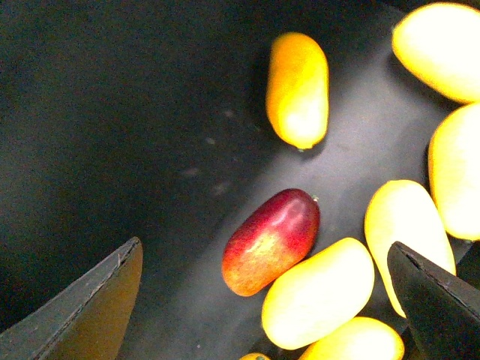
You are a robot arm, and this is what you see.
Operator: Which arrow key, left or right, moves a cursor on this image from the mango located at (x=320, y=294) toward the lemon located at (x=454, y=149)? Return JSON.
Robot: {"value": "right"}
Operator: To increase the gap between the lemon located at (x=454, y=149) and the mango located at (x=320, y=294) by moving only the lemon located at (x=454, y=149), do I sweep it right or left in the image? Return JSON.
Robot: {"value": "right"}
